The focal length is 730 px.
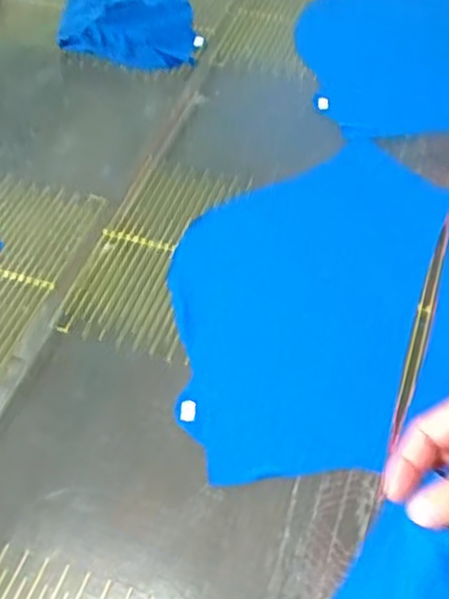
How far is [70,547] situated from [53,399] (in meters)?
0.157

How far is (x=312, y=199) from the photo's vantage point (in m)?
0.858

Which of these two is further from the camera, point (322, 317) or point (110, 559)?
point (322, 317)

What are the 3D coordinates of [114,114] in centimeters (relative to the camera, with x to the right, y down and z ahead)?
(-15.6, -26.2, 103.6)

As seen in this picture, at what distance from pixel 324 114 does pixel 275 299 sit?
32.8cm

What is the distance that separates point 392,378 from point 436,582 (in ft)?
0.838

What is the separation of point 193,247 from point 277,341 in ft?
0.484

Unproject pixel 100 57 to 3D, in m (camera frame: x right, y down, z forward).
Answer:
(-0.184, -0.361, 1.087)

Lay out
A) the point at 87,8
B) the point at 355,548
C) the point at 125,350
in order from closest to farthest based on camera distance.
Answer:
the point at 355,548 < the point at 125,350 < the point at 87,8

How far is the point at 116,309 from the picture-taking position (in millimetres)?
814

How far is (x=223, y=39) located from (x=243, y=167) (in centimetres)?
24.2

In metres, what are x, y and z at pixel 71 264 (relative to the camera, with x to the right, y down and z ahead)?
(-0.178, -0.041, 0.858)

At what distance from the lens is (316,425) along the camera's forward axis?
2.494 feet

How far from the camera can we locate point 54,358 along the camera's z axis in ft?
2.587

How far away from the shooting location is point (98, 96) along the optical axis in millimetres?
1051

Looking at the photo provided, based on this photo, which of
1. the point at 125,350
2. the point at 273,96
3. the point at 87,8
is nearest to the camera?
the point at 125,350

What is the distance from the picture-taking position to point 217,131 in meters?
1.020

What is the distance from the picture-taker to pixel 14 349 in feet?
2.612

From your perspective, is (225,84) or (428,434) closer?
(428,434)

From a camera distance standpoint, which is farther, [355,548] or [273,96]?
[273,96]

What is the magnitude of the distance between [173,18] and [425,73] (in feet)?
1.599

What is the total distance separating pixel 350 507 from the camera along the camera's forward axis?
66.9 centimetres

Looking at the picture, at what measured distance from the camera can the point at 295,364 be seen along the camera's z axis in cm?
80.1
